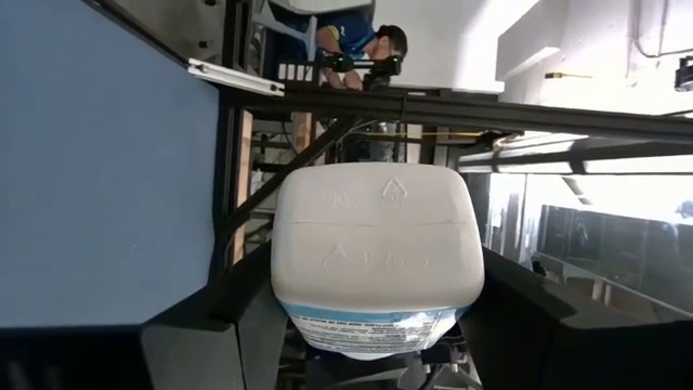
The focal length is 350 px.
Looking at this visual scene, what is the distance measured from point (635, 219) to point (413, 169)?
254.7cm

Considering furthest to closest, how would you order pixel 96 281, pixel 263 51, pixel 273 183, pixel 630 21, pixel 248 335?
pixel 630 21, pixel 263 51, pixel 273 183, pixel 96 281, pixel 248 335

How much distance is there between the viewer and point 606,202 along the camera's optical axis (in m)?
2.190

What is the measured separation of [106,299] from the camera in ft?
1.085

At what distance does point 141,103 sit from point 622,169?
2293 mm

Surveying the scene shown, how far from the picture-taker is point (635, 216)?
2001 millimetres

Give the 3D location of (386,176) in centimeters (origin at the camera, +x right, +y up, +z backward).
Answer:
(1.1, 0.5, -8.9)

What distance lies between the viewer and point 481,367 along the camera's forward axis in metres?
0.085

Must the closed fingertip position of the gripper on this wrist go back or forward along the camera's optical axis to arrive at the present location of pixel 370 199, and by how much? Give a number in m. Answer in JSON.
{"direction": "back", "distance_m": 0.023}

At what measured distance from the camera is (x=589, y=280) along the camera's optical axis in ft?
7.539

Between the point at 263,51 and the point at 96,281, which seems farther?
the point at 263,51

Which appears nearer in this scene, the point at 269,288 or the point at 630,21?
the point at 269,288

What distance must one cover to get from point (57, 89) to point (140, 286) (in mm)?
218

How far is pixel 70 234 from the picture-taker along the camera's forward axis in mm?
285

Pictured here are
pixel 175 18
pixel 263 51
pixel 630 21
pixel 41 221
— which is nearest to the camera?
pixel 41 221

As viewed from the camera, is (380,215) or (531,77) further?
(531,77)

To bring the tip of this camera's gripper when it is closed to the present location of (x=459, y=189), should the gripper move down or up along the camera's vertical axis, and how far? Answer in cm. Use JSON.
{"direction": "up", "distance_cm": 2.0}

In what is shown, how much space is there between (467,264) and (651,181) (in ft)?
8.144

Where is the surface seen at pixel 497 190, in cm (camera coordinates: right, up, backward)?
(133.2, 3.3, -306.1)

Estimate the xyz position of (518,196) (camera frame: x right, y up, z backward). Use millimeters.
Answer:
(1420, -22, -2873)

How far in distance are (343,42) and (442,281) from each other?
6.270 feet

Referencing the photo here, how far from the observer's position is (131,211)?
1.186 feet

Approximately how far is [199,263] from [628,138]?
687mm

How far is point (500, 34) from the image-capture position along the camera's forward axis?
276.5cm

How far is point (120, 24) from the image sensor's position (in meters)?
0.327

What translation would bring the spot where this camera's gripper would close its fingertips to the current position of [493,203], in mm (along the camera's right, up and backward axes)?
(1304, -63, -3000)

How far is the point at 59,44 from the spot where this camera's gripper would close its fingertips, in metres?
0.299
